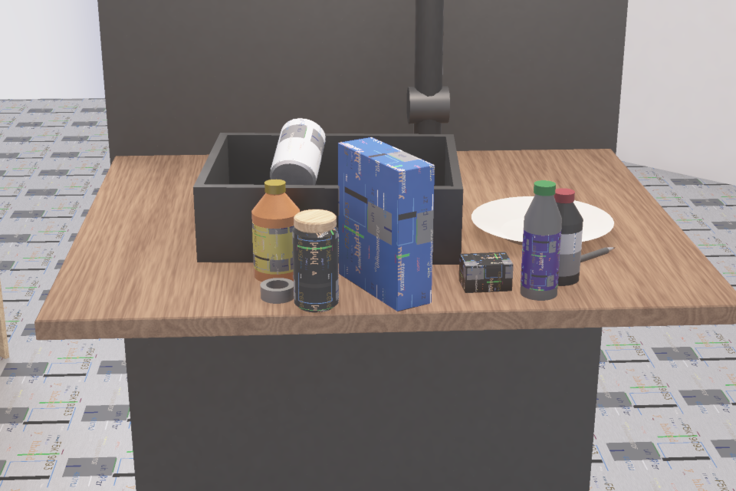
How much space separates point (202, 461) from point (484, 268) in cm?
112.8

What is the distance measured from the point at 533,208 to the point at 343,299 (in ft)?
0.962

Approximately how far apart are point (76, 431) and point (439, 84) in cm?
142.6

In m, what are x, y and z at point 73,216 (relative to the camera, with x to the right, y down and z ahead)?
(-1.123, -0.109, 4.533)

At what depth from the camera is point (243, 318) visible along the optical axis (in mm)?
1623

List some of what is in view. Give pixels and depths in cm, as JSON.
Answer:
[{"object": "jar", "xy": [315, 261], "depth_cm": 159.9}, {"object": "can", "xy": [298, 153], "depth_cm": 186.6}]

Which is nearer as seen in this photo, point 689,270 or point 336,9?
point 689,270

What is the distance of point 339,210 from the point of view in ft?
5.657

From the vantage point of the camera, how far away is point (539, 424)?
2.599 m

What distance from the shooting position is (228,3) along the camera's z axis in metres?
2.236

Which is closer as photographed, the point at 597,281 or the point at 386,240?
the point at 386,240

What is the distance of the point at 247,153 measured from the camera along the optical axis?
204.1 cm

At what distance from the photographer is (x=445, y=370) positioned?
2538 mm

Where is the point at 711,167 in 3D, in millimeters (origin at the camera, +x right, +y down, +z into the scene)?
(1431, -324, 4954)

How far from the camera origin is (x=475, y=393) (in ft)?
8.408

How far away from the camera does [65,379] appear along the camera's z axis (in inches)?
129.26

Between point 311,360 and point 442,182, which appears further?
point 311,360

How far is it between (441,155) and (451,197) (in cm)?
28.7
